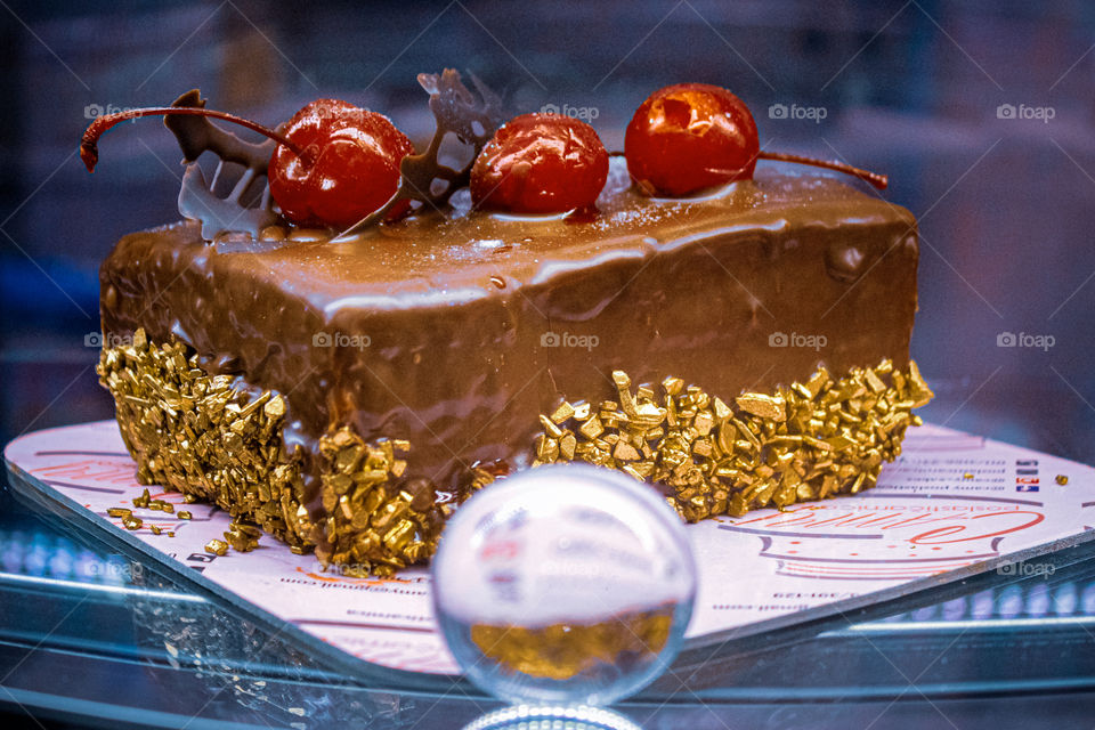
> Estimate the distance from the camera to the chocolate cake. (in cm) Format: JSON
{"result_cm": 31.2}
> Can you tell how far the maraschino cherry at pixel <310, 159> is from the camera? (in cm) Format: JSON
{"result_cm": 33.0}
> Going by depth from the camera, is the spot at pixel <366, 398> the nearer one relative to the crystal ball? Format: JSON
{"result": false}
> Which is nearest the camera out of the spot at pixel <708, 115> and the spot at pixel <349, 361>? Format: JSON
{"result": "spot at pixel <349, 361>"}
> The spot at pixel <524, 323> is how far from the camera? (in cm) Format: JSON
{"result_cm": 31.1}
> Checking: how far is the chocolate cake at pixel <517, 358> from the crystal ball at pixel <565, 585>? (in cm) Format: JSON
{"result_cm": 7.5}
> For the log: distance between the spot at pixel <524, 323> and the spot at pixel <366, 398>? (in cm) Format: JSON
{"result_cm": 3.0}
